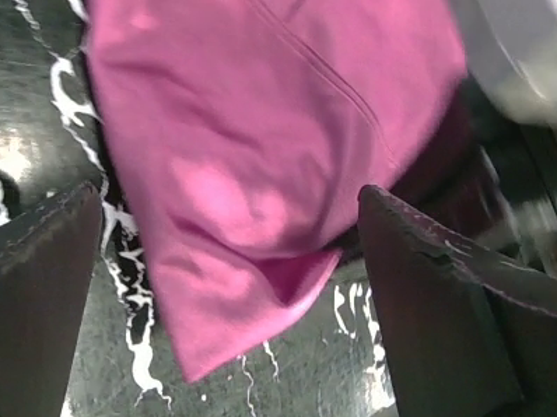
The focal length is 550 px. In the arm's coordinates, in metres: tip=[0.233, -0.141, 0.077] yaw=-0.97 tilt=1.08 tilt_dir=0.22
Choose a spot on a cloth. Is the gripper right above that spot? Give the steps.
Cloth: at (273, 46)
Where the gripper would land: (135, 191)
Error right in the picture ≈ 0.069 m
Error up in the picture ≈ 0.065 m
Picture right, in the arm's axes = (cos(yaw), sin(yaw)) = (cos(-0.97), sin(-0.97)) = (0.565, -0.825)
Picture up, in the arm's axes = (-sin(yaw), cos(yaw)) = (0.825, 0.565)
Move = error right × picture right + error up × picture up = 0.069 × (0.565, -0.825) + 0.065 × (0.825, 0.565) = (0.093, -0.020) m
New position = tip + move = (0.233, -0.141) + (0.093, -0.020) = (0.326, -0.161) m
Length of the move = √(0.093² + (-0.020)²) = 0.095 m
Lined up (within 0.02 m)? 0.095 ≥ 0.02, so no
